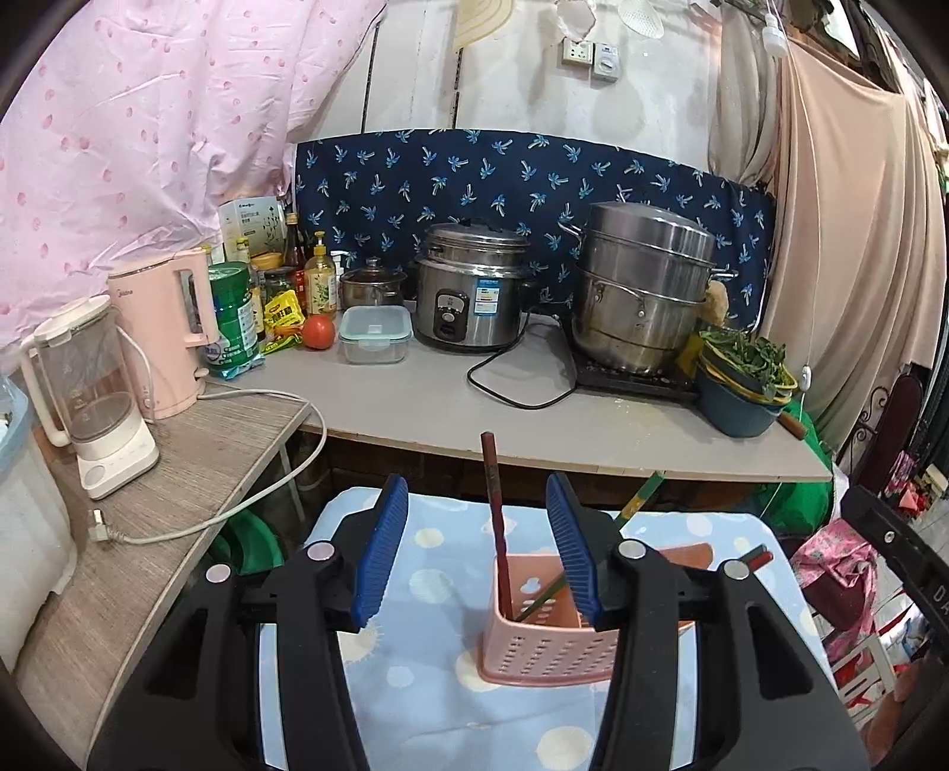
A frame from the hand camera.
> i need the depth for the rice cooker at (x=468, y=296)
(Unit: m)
Around 0.715 m.
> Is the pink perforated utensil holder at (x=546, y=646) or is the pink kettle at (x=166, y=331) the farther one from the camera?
The pink kettle.
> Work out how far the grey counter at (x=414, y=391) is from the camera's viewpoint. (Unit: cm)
Around 64.0 cm.
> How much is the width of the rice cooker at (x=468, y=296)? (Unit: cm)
Around 22.8 cm.
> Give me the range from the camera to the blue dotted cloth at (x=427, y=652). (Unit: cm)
Around 28.3 cm.
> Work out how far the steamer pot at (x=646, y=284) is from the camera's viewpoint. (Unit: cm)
Around 59.1 cm.
